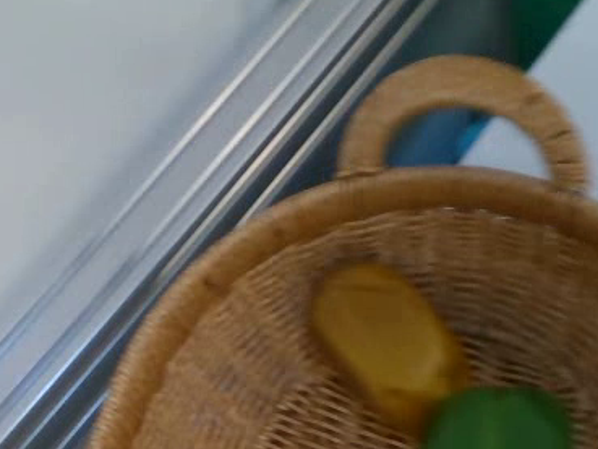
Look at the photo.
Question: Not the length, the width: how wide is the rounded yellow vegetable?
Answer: 4.8 centimetres

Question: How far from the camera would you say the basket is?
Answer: 45.4 centimetres

